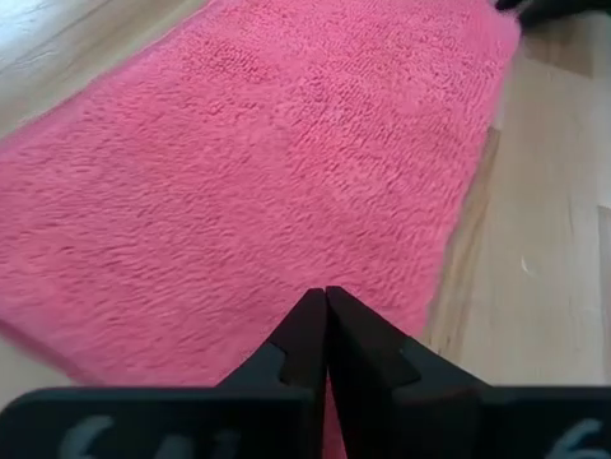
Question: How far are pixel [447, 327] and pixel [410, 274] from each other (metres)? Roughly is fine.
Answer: 0.02 m.

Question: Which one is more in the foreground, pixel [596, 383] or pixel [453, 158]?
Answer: Pixel [596, 383].

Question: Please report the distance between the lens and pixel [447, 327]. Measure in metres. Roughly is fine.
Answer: 0.13 m.

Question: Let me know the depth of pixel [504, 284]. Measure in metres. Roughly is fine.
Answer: 0.15 m.

